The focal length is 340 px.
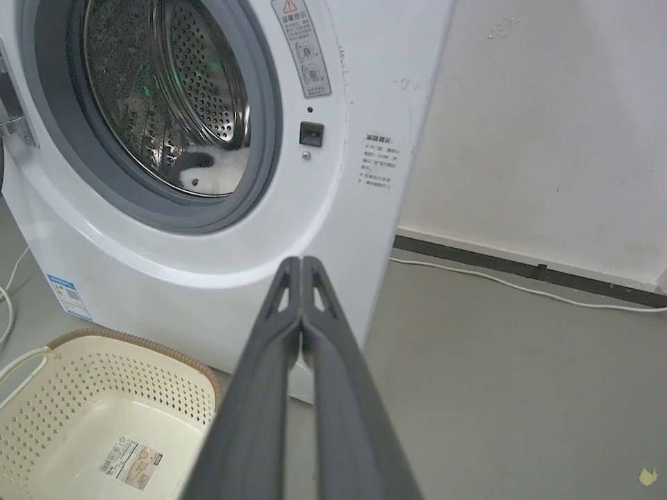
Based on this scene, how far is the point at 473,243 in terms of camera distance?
92.3cm

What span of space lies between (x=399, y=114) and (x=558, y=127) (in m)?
0.623

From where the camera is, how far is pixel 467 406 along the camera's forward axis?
65.1 centimetres

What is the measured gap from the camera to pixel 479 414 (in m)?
0.639

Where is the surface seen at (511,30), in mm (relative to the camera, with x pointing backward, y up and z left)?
(-662, 414, -334)

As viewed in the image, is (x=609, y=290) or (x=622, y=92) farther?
(x=609, y=290)

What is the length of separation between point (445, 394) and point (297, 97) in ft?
1.956

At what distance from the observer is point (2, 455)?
38.6 cm

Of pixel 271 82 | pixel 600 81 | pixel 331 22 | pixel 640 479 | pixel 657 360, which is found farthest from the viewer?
pixel 657 360

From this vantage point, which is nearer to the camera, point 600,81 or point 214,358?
point 214,358

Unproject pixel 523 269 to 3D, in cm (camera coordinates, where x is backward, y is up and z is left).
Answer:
(-91.8, -4.8, -47.9)

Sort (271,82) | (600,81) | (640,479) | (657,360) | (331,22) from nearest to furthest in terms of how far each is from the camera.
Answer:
(331,22) < (271,82) < (640,479) < (600,81) < (657,360)

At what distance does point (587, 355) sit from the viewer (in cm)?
76.9

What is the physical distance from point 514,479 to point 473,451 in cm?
6.7

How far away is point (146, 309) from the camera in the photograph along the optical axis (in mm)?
548

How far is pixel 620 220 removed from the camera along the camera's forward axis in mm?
801

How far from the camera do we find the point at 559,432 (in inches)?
24.76

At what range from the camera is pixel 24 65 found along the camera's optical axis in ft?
1.167

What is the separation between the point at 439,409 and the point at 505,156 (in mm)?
549

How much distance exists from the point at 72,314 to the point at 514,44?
1.033 metres

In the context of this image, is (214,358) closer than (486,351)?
Yes

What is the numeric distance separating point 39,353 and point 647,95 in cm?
112.2

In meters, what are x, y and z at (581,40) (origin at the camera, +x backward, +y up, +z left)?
(-0.644, 0.380, -0.449)
